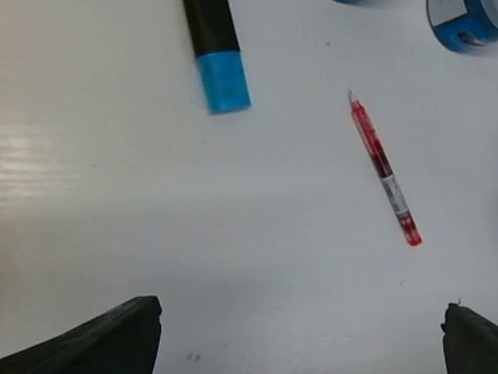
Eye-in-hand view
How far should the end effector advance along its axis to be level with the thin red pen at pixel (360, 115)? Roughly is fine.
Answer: Around 22 cm to go.
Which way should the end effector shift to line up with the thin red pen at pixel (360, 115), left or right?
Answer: Right, no doubt.
